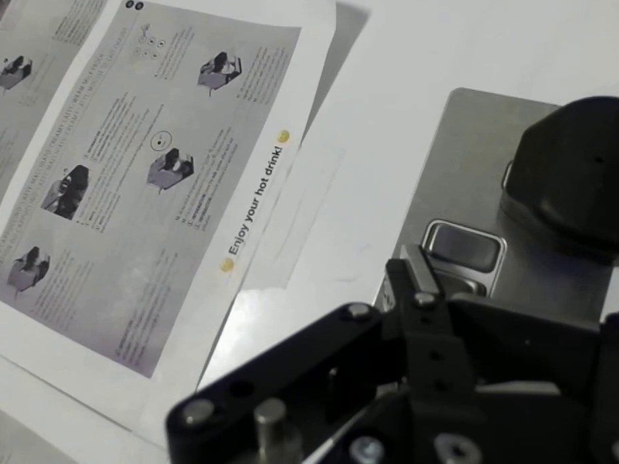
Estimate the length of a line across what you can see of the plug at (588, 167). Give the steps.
Actual span: about 4.9 cm
Endpoints: (569, 238), (608, 96)
Span in pixels = sqrt((608 - 569)^2 + (238 - 96)^2) = 147 px
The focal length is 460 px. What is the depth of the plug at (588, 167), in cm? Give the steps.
Distance from the camera = focal length * actual span / span in pixels = 460 * 4.9 / 147 = 15.3 cm
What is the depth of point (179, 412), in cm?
8.7
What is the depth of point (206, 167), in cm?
21.7
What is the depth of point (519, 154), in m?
0.163
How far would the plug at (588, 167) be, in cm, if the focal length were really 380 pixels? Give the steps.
Distance from the camera = focal length * actual span / span in pixels = 380 * 4.9 / 147 = 12.7 cm
